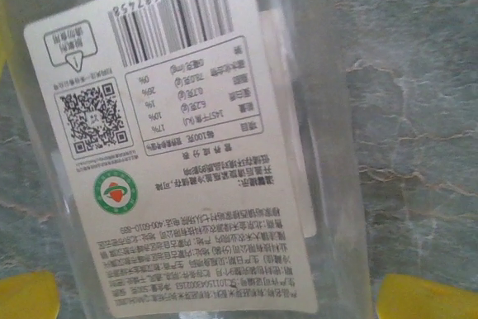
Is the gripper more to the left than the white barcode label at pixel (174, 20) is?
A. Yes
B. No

B. No

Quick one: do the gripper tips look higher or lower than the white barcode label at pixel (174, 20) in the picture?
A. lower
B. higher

A. lower

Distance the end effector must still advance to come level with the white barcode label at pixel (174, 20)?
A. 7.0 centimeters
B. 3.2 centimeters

A. 7.0 centimeters

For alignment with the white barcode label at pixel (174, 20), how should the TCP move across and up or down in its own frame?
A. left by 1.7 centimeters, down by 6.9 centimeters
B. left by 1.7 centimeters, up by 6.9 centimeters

B. left by 1.7 centimeters, up by 6.9 centimeters

